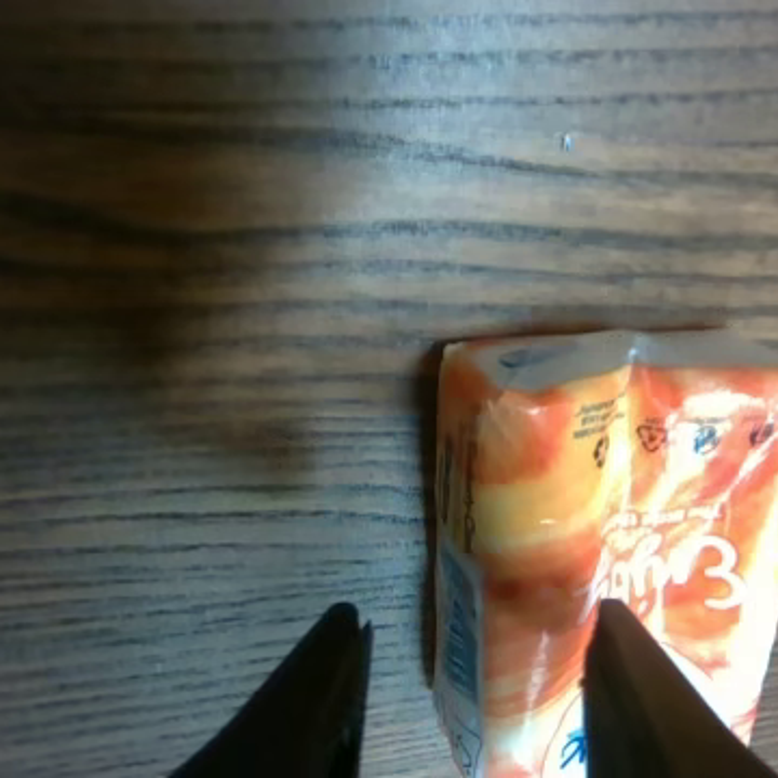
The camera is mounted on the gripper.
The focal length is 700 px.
For a straight-on approach to the orange packet at (638, 519), what lateral and vertical repositioning does the gripper need first?
A. 2.4 centimeters left, then 1.5 centimeters up
B. 2.4 centimeters right, then 1.5 centimeters up
B
how far do the fingers have to go forward to get to the orange packet at (638, 519)
I need it in cm.
0.6 centimeters.
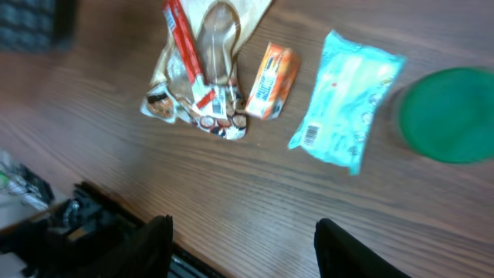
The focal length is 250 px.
For a straight-on approach to the teal packet, what lateral and vertical repositioning does the gripper need first?
A. 10.2 centimeters right, then 0.2 centimeters up
B. 10.2 centimeters left, then 0.2 centimeters up
A
how far do the fingers have to go forward to get to the teal packet
A. 16.9 centimeters
B. 10.6 centimeters
C. 4.1 centimeters
D. 6.6 centimeters
A
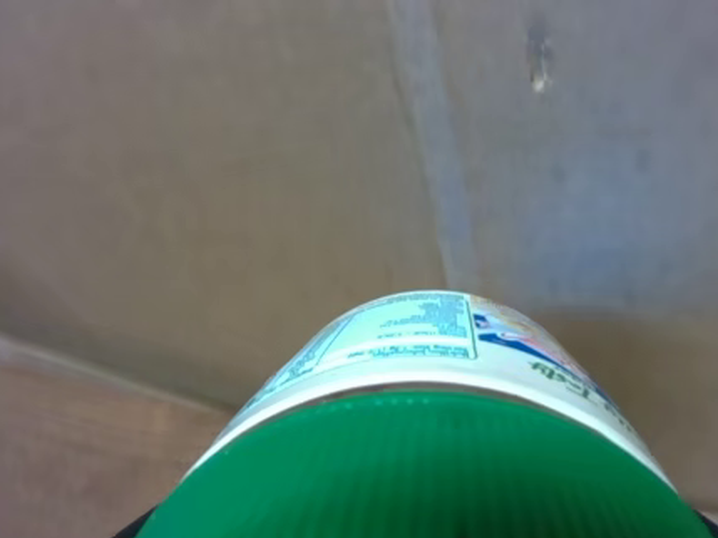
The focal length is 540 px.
For a straight-on approach to the green ribbed lid at (437, 486), what lateral and vertical repositioning does the gripper need first?
A. 0.1 centimeters right, then 3.0 centimeters down
B. 0.1 centimeters right, then 3.0 centimeters up
B
